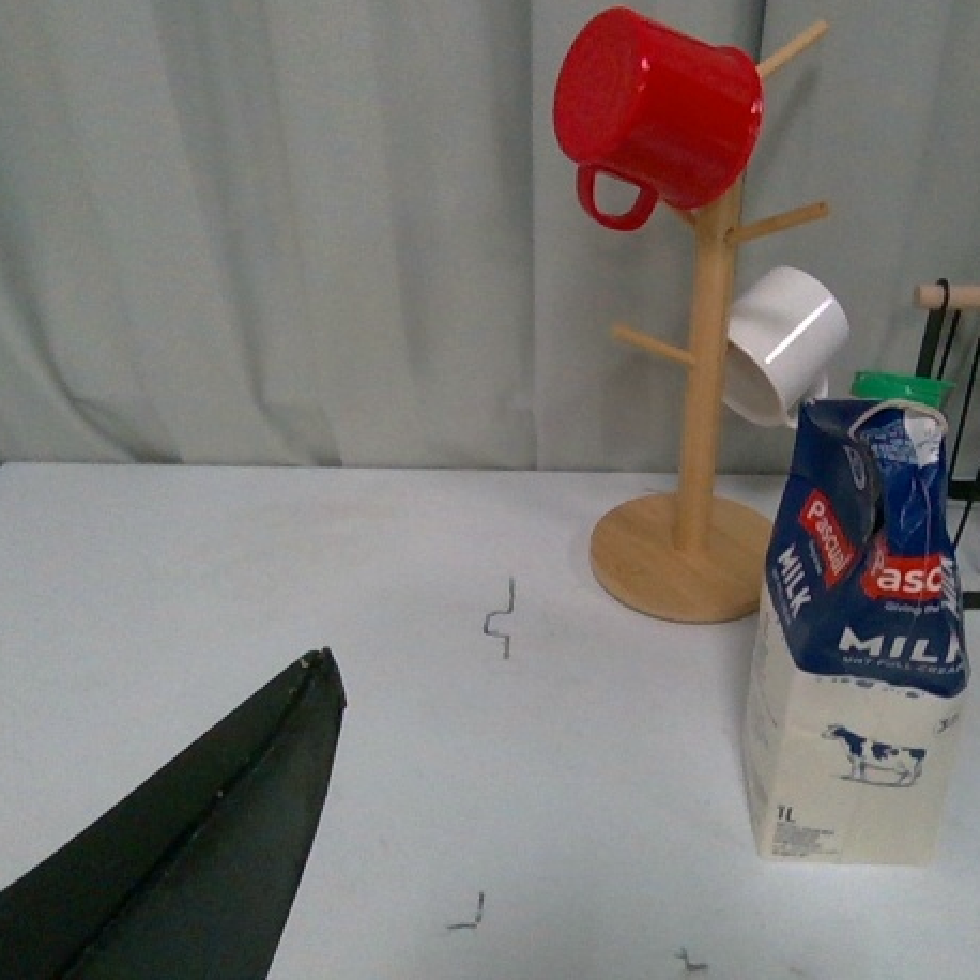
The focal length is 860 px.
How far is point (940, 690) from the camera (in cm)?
29.6
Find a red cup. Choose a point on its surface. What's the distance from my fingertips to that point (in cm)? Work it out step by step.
Where the fingertips would meet: pixel (671, 660), depth: about 10.2 cm
Red cup: pixel (655, 108), depth: about 34.9 cm
Ahead = object depth - fingertip depth = 34.9 - 10.2 = 24.7 cm
Right of the fingertips: about 1.5 cm
Down from the fingertips: about -17.4 cm
Straight-line distance = sqrt(ahead^2 + right^2 + down^2) = sqrt(24.7^2 + 1.5^2 + (-17.4)^2) = 30.3 cm
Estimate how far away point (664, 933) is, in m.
0.330
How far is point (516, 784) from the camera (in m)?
0.391
